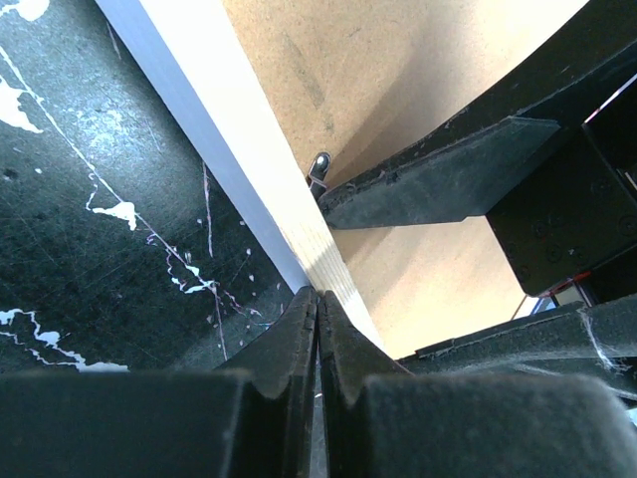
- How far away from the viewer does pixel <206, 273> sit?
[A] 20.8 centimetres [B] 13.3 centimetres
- [B] 13.3 centimetres
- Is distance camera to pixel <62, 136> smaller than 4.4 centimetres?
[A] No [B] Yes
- [A] No
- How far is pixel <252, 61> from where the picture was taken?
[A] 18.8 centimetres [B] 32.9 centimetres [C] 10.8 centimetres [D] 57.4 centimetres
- [C] 10.8 centimetres
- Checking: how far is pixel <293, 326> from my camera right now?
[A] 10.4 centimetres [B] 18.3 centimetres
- [A] 10.4 centimetres
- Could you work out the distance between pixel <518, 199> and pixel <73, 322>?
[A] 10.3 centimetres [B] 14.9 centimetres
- [B] 14.9 centimetres
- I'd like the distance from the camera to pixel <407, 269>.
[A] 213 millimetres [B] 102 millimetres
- [A] 213 millimetres
